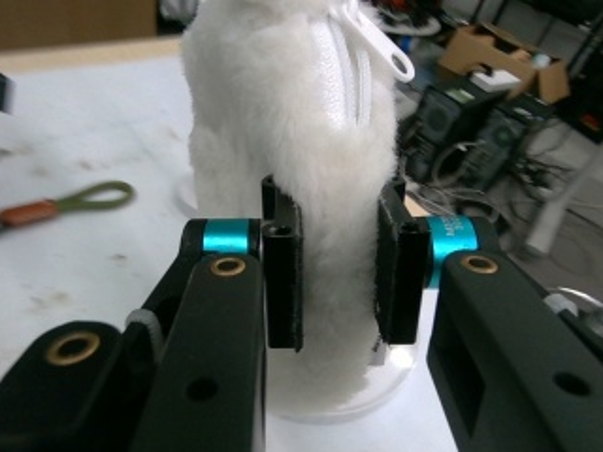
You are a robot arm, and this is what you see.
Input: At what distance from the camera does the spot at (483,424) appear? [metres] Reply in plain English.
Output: The spot at (483,424) lies at roughly 0.061m from the camera.
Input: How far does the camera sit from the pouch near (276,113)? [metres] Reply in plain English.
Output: The camera sees the pouch near (276,113) at a depth of 0.103m.
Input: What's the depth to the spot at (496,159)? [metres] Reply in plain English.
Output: Along the camera's viewing axis, the spot at (496,159) is 1.583m out.
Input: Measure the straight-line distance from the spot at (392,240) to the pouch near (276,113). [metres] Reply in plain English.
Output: The distance of the spot at (392,240) from the pouch near (276,113) is about 0.043m.
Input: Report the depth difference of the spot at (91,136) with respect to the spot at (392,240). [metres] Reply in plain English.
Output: The spot at (91,136) is more remote from the camera than the spot at (392,240) by 0.328m.
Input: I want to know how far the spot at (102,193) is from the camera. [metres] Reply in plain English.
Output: The spot at (102,193) lies at roughly 0.366m from the camera.
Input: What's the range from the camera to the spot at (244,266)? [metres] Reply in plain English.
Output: The estimated depth of the spot at (244,266) from the camera is 0.073m.
